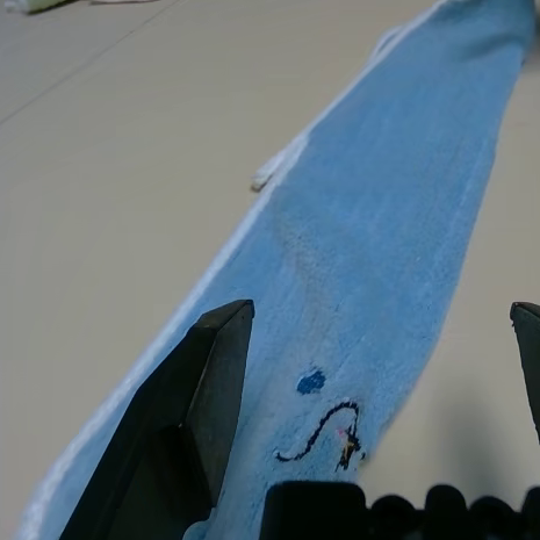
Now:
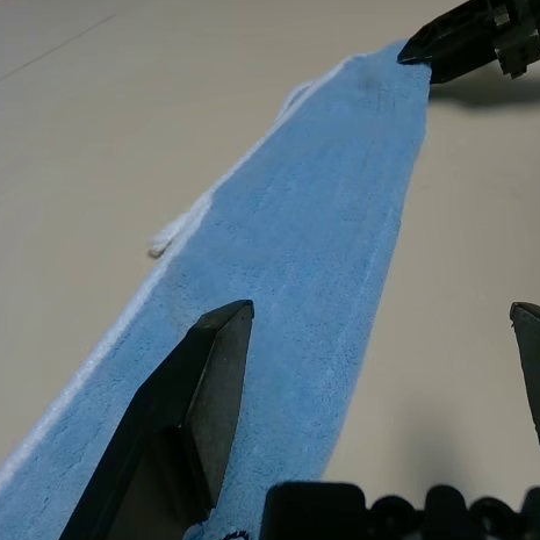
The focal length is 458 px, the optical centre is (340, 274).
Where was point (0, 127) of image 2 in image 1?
[119, 85]
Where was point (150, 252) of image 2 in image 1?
[253, 186]
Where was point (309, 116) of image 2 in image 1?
[401, 57]
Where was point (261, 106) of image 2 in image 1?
[352, 52]
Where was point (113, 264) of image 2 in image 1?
[222, 195]
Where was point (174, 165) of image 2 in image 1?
[272, 109]
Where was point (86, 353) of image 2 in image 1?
[203, 268]
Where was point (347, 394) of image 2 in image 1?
[443, 306]
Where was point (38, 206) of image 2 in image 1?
[155, 149]
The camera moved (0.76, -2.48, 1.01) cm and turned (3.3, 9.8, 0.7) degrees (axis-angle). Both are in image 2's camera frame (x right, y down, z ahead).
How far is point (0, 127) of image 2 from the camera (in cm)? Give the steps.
Same point in image 1: (119, 85)
Lens distortion: too large to triangulate
Depth by eye ≈ 36.0 cm
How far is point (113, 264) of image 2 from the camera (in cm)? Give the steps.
Same point in image 1: (222, 195)
Lens distortion: small
Without the rotation = (222, 195) rotated by (-3.3, -9.8, -0.7) degrees = (134, 220)
Shift in y = 220 - 264 = -44 px
Pixels from centre = 220 - 274 = -54 px
Depth = (focal length × move down - pixels from centre × move ahead) / shift = (458 × (-2.48) - (-54) × 1.01) / (-44) = (-1135.84 - (-54.54)) / (-44) = -1081.3 / (-44) = 24.6 cm
